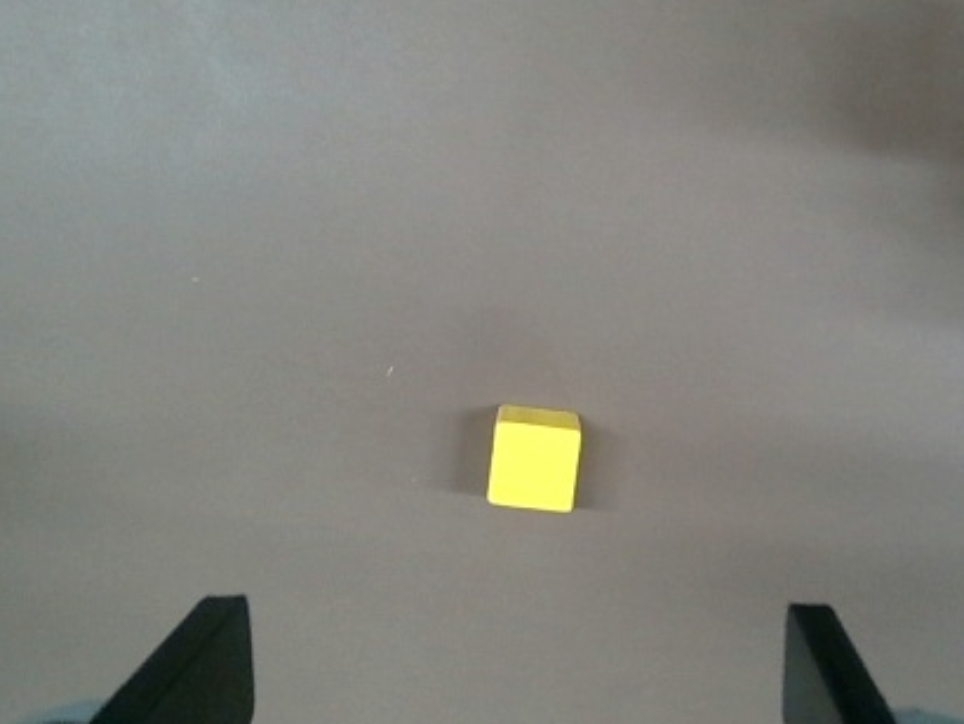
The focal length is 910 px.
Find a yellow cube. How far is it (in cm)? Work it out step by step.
Pixel: (532, 459)
Edges: (489, 453), (580, 464)
Span in the image = √((580 - 489)² + (464 - 453)²) = 92 px
Real span ≈ 5.3 cm
Depth = focal length · real span / span in the image = 910 · 5.3 / 92 = 52.4 cm
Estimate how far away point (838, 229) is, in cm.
56.9
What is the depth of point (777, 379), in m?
0.578
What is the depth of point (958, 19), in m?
0.559
